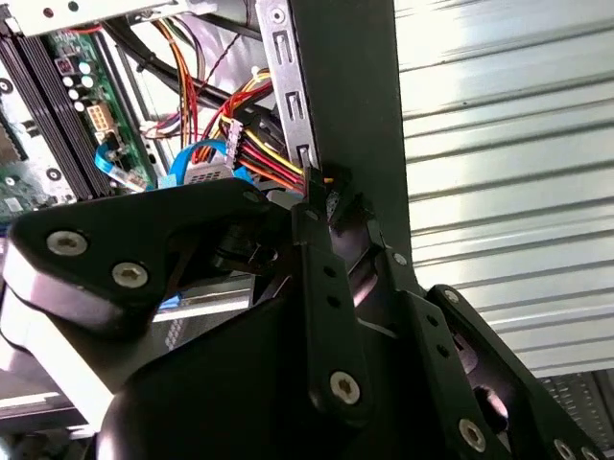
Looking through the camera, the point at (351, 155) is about 16.2 centimeters away.
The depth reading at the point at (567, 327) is 45.1 centimeters.
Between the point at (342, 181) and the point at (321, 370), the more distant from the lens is the point at (342, 181).
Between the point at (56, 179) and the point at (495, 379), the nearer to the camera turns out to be the point at (495, 379).
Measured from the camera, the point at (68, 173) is 32.3 centimeters away.
